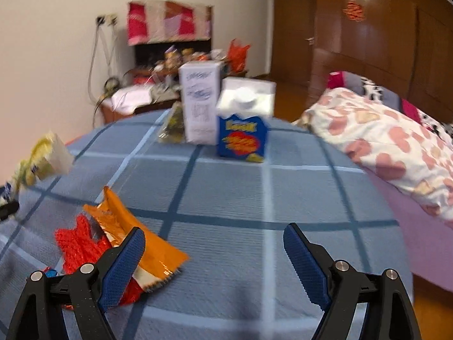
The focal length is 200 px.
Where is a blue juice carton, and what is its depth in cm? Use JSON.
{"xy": [246, 102], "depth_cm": 23.7}
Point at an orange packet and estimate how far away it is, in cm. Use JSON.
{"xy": [162, 260], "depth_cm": 13.5}
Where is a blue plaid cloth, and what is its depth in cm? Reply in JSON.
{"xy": [237, 316], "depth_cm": 12.7}
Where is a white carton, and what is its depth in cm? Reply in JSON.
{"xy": [199, 78], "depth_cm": 25.4}
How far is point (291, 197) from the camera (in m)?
0.226
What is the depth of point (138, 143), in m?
0.327
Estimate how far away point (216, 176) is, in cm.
26.2
